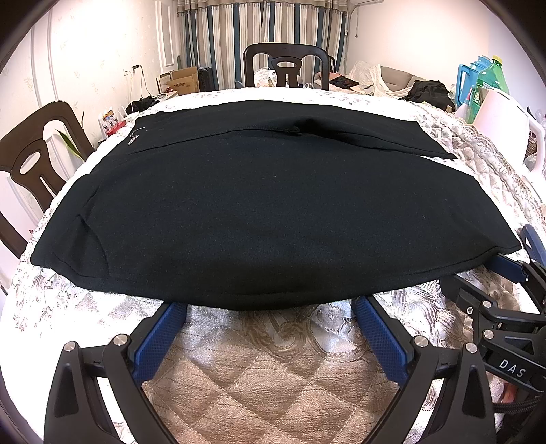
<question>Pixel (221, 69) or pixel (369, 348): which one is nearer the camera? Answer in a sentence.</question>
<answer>It's pixel (369, 348).</answer>
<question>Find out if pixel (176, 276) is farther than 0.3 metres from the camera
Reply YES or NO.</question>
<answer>NO</answer>
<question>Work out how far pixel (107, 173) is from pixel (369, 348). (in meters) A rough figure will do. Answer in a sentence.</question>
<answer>The distance is about 0.29 metres.</answer>
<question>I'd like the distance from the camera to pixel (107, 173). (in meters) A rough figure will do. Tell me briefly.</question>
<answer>Looks like 0.18 metres.</answer>
